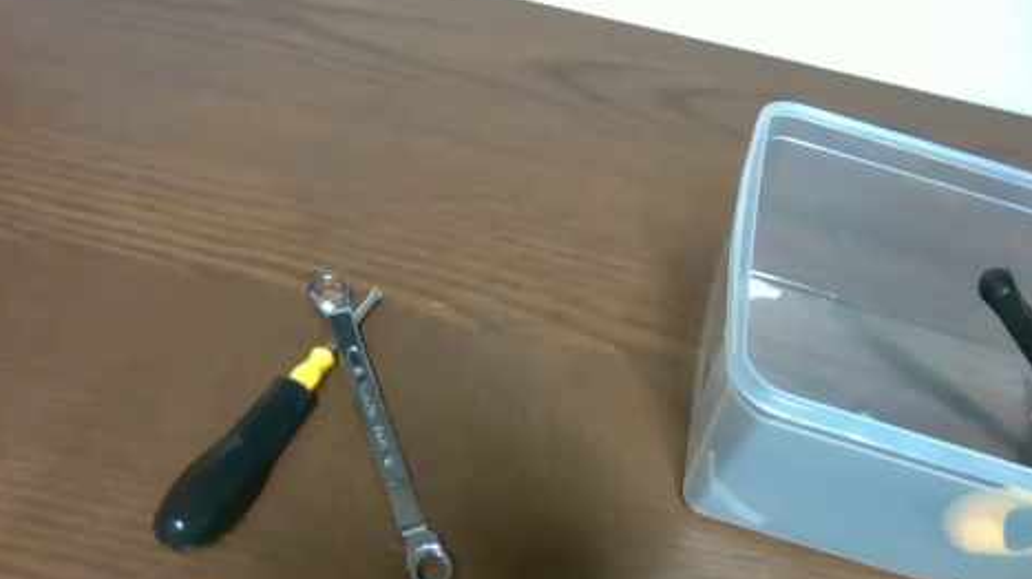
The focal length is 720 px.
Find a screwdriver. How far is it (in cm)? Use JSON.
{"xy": [235, 462], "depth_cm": 27.3}
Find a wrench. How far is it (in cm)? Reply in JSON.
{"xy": [385, 434], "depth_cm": 30.4}
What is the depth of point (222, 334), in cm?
33.2
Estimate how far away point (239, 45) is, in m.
0.490
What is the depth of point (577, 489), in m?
0.309
